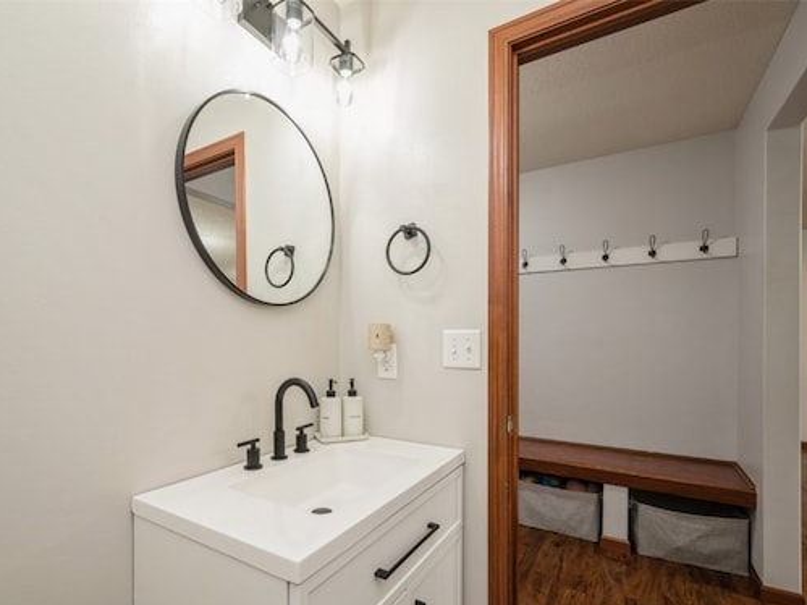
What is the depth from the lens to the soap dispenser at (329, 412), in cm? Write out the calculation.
Edge pixels: (330, 378), (330, 439)
Actual size parallel to the image plane ≈ 21.3 cm
Size in the image = 439 − 378 = 61 px
Focal length ≈ 430 px
Distance from the camera = focal length × actual size / size in the image = 430 × 21.3 / 61 = 150.1 cm
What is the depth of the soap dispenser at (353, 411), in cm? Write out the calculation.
Edge pixels: (353, 378), (353, 438)
Actual size parallel to the image plane ≈ 21.4 cm
Size in the image = 438 − 378 = 60 px
Distance from the camera = focal length × actual size / size in the image = 430 × 21.4 / 60 = 153.4 cm
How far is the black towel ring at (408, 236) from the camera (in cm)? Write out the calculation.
Edge pixels: (408, 222), (408, 276)
Actual size parallel to the image plane ≈ 18.4 cm
Size in the image = 276 − 222 = 54 px
Distance from the camera = focal length × actual size / size in the image = 430 × 18.4 / 54 = 146.5 cm
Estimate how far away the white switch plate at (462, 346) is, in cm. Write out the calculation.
Edge pixels: (462, 329), (462, 369)
Actual size parallel to the image plane ≈ 13.1 cm
Size in the image = 369 − 329 = 40 px
Distance from the camera = focal length × actual size / size in the image = 430 × 13.1 / 40 = 140.8 cm
